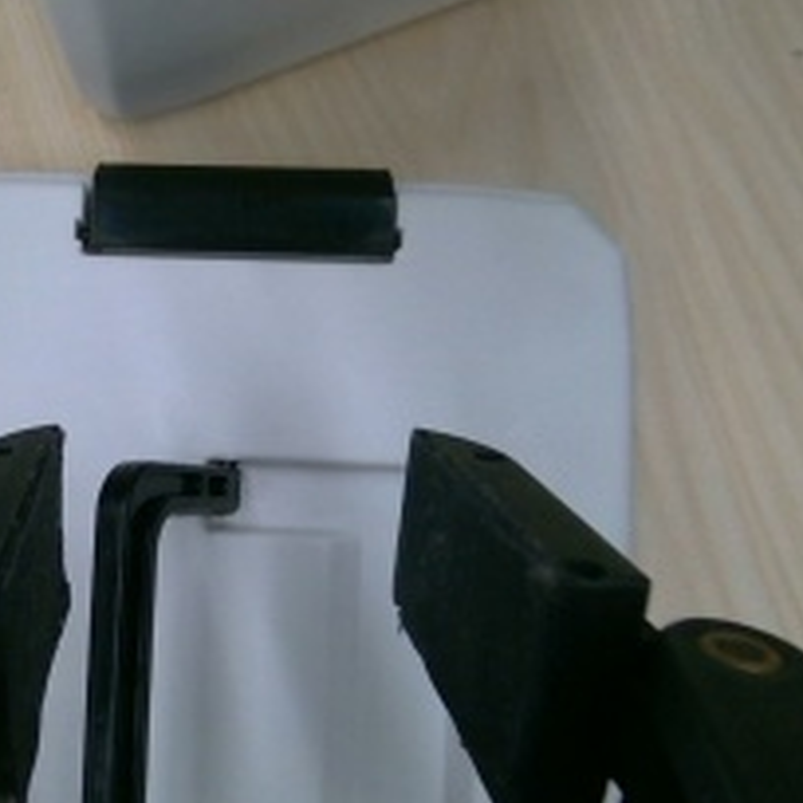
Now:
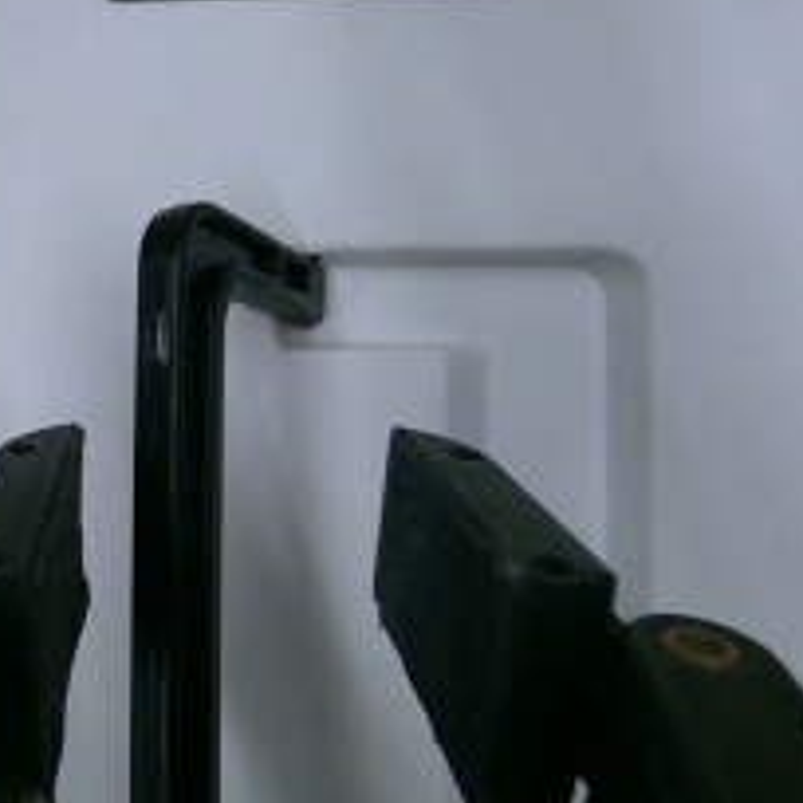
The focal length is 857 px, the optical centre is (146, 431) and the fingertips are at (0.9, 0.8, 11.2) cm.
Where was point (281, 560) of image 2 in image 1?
[195, 694]
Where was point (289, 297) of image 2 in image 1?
[210, 502]
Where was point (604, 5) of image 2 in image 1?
[457, 281]
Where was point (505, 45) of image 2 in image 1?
[383, 305]
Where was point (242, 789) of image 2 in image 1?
out of view
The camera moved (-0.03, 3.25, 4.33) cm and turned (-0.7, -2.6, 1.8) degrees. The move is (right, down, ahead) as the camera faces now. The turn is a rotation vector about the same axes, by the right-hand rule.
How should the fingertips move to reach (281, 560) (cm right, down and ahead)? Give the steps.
Same point in image 1: (195, 694)
Lens distortion: small
With the camera's turn undone = (195, 694) rotated by (0.7, 2.6, -1.8) degrees = (242, 681)
Parallax in y = 681 − 560 = 121 px
Pixels from centre = 681 − 431 = 250 px
Depth = (focal length × move down − pixels from centre × move ahead) ÷ parallax = (857 × 3.25 − 250 × 4.33) ÷ 121 = (2785.25 − 1082.5) ÷ 121 = 1702.75 ÷ 121 = 14.1 cm
Right of the camera = (x − centre x) × depth ÷ focal length = (281 − 146) × 14.1 ÷ 857 = 2.2 cm
Down from the camera = (y − centre y) × depth ÷ focal length = (560 − 431) × 14.1 ÷ 857 = 2.1 cm
Offset = (right, down, depth) − fingertips = (2.2, 2.1, 14.1) − (0.9, 0.8, 11.2) = (1.3, 1.3, 2.9) cm
Between the fingers? no
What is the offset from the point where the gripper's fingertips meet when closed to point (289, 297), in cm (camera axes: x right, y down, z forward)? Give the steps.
Same point in image 1: (210, 502)
Lens distortion: small
With the camera's turn undone = (210, 502) rotated by (0.7, 2.6, -1.8) degrees = (251, 489)
Parallax in y = 489 − 297 = 192 px
Pixels from centre = 489 − 431 = 58 px
Depth = (focal length × move down − pixels from centre × move ahead) ÷ parallax = (857 × 3.25 − 58 × 4.33) ÷ 192 = (2785.25 − 251.14) ÷ 192 = 2534.11 ÷ 192 = 13.2 cm
Right of the camera = (x − centre x) × depth ÷ focal length = (289 − 146) × 13.2 ÷ 857 = 2.2 cm
Down from the camera = (y − centre y) × depth ÷ focal length = (297 − 431) × 13.2 ÷ 857 = -2.1 cm
Offset = (right, down, depth) − fingertips = (2.2, -2.1, 13.2) − (0.9, 0.8, 11.2) = (1.3, -2.9, 2.0) cm
Between the fingers? no
